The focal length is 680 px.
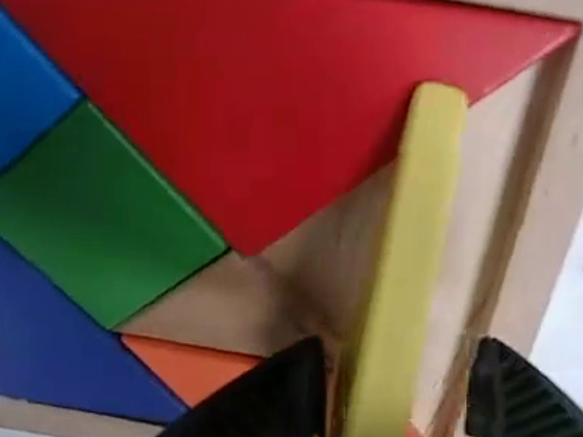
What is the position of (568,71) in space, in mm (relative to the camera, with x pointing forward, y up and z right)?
(105, 23, 43)

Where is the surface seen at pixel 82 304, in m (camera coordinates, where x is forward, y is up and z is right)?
(0.138, -0.017, -0.041)

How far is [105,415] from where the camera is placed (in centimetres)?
15.5

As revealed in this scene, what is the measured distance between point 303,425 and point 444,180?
0.158ft

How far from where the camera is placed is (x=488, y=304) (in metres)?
0.129

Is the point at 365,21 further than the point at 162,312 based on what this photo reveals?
No

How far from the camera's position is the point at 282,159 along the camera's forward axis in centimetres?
11.7

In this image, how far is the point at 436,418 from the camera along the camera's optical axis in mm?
144

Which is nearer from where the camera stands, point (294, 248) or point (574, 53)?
point (574, 53)

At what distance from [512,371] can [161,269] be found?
0.066 metres

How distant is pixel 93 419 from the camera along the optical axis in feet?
0.510

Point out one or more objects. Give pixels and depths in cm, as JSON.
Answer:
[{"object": "red triangle", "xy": [255, 77], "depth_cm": 11.1}, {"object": "green square", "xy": [94, 212], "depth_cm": 12.7}]

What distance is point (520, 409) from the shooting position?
10.1 centimetres

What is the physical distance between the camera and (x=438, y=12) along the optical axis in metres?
0.102

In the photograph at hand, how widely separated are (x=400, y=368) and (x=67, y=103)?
69 mm

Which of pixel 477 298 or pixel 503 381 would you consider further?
pixel 477 298

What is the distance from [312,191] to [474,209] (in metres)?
0.030

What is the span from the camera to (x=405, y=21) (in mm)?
104
